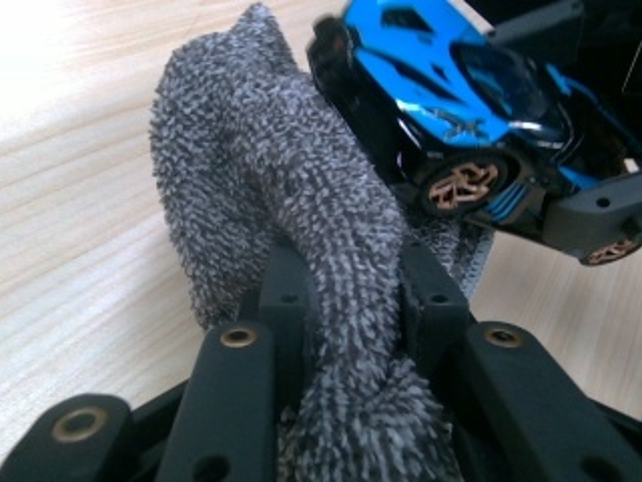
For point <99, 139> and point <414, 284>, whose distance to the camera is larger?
Point <99, 139>.
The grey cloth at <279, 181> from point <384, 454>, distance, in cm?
Approximately 5.5 cm.
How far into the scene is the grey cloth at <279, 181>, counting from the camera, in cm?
Approximately 9.2 cm.
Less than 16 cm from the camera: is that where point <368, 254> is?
Yes.
